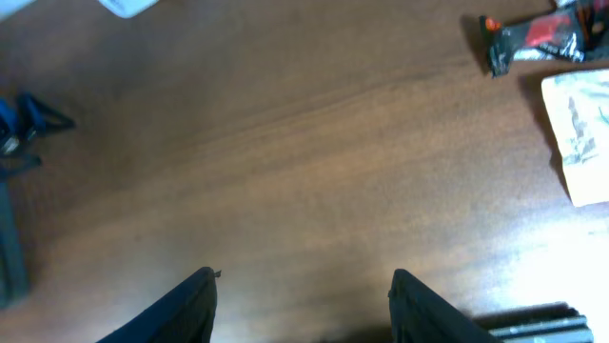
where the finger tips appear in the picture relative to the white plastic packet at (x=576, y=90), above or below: below
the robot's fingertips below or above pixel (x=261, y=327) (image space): above
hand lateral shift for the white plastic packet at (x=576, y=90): right: 319 mm
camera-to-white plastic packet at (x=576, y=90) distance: 357 mm
